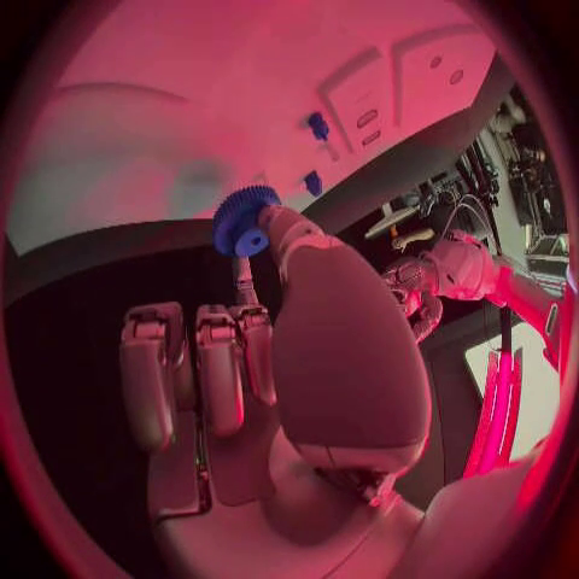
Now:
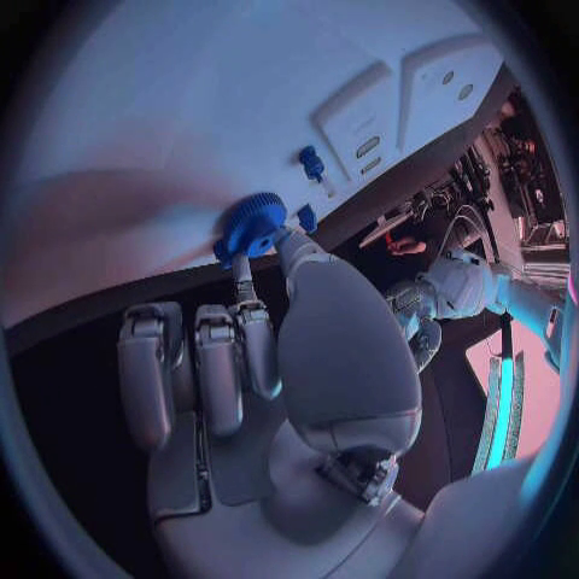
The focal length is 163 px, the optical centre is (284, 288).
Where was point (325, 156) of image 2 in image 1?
[330, 122]
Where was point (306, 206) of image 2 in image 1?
[313, 172]
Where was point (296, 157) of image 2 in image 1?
[304, 120]
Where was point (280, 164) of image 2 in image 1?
[290, 127]
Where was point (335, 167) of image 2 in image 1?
[339, 134]
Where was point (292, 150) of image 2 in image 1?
[301, 115]
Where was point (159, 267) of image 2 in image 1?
[179, 211]
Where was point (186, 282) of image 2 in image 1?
[198, 240]
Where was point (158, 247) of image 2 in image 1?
[182, 188]
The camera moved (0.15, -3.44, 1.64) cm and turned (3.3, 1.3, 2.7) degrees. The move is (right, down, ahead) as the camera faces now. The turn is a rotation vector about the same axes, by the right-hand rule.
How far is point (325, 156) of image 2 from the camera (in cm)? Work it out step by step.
Same point in image 1: (330, 122)
Lens distortion: too large to triangulate
Depth by eye ≈ 11.1 cm
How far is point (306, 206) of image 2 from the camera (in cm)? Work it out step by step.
Same point in image 1: (313, 172)
Lens distortion: too large to triangulate
Depth by eye ≈ 17.8 cm
